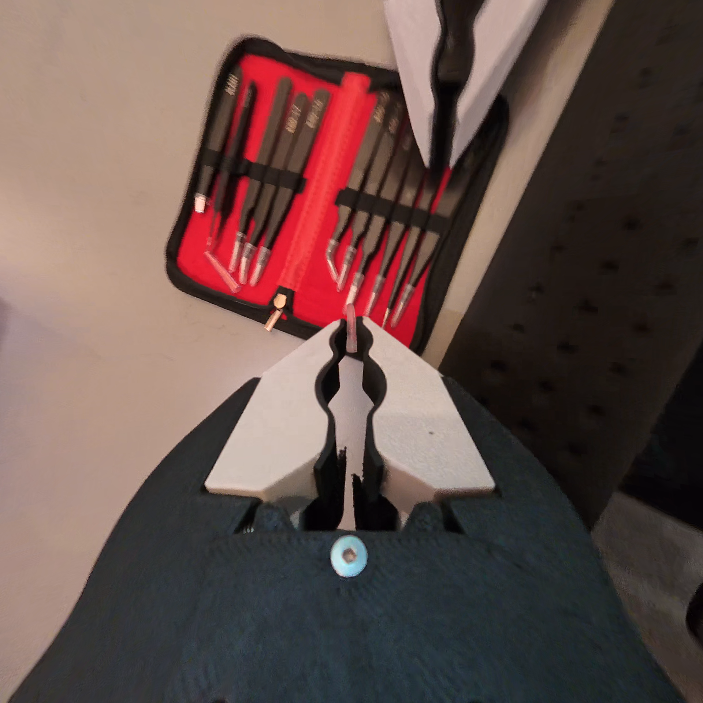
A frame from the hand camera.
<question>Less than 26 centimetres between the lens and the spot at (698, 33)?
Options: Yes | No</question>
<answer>Yes</answer>
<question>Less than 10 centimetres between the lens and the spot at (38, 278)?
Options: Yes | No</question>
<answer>No</answer>
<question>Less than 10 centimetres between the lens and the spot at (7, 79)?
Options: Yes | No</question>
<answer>No</answer>
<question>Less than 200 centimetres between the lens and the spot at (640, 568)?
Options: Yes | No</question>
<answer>Yes</answer>
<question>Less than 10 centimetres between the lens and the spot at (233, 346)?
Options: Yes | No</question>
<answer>No</answer>
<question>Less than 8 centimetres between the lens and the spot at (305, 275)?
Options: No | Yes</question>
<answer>No</answer>
